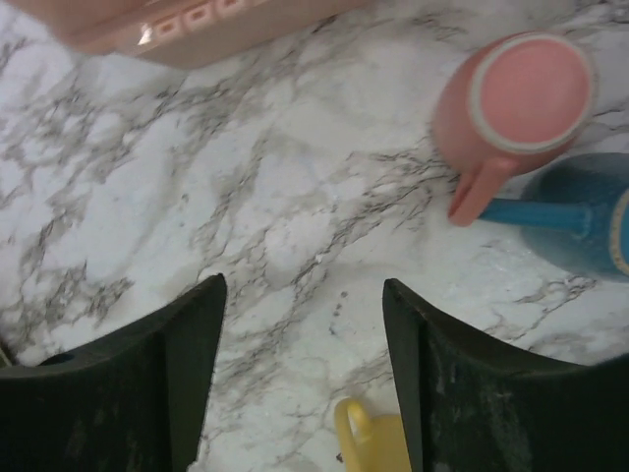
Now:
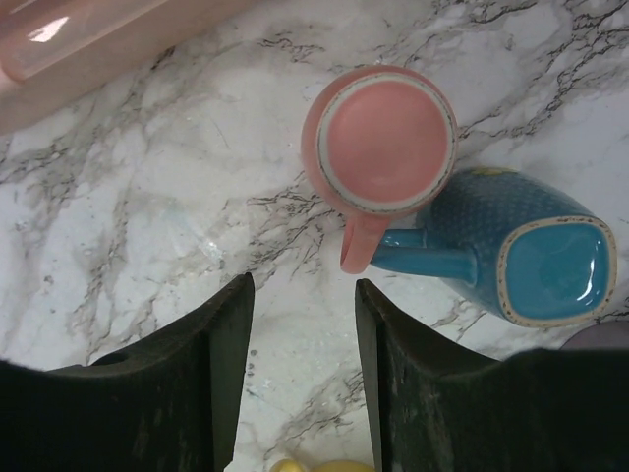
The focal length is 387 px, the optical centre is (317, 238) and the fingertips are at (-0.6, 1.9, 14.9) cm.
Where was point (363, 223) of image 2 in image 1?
[495, 163]
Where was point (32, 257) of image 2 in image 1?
[178, 176]
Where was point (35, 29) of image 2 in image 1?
out of view
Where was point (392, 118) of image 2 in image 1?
[542, 71]
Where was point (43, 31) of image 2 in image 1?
out of view
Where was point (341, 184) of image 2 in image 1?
[487, 124]
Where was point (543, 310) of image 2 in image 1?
out of view
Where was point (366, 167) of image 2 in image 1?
[510, 112]
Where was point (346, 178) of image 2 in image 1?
[490, 119]
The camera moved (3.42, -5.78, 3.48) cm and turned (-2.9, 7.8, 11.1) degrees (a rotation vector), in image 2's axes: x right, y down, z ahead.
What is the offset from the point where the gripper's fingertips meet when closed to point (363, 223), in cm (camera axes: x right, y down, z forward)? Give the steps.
In image 1: (495, 163)
Lens distortion: small
Without the rotation = (495, 163) rotated by (2.9, -7.8, -11.1) degrees = (418, 120)
Shift in y = 120 − 223 = -103 px
Pixels from centre = 120 − 238 = -118 px
Depth = (focal length × move down − pixels from centre × move ahead) ÷ shift = (387 × (-5.78) − (-118) × 3.48) ÷ (-103) = (-2236.86 − (-410.64)) ÷ (-103) = -1826.22 ÷ (-103) = 17.7 cm
Right of the camera = (x − centre x) × depth ÷ focal length = (363 − 317) × 17.7 ÷ 387 = 2.1 cm
Down from the camera = (y − centre y) × depth ÷ focal length = (223 − 238) × 17.7 ÷ 387 = -0.7 cm
From the fingertips = (right, down, depth) − fingertips = (2.1, -0.7, 17.7) − (-0.6, 1.9, 14.9) = (2.7, -2.6, 2.8) cm
Would closing now pinch that exact spot? no
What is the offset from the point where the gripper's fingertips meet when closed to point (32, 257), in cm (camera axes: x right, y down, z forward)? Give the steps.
In image 1: (178, 176)
Lens distortion: small
Without the rotation = (178, 176) rotated by (2.9, -7.8, -11.1) degrees = (102, 187)
Shift in x = 102 − 32 = 70 px
Pixels from centre = 102 − 317 = -215 px
Depth = (focal length × move right − pixels from centre × move ahead) ÷ shift = (387 × 3.42 − (-215) × 3.48) ÷ 70 = (1323.54 − (-748.2)) ÷ 70 = 2071.74 ÷ 70 = 29.6 cm
Right of the camera ≈ -22.1 cm
Down from the camera ≈ 1.4 cm
From the fingertips = (right, down, depth) − fingertips = (-22.1, 1.4, 29.6) − (-0.6, 1.9, 14.9) = (-21.5, -0.5, 14.7) cm
Would closing now pinch that exact spot? no
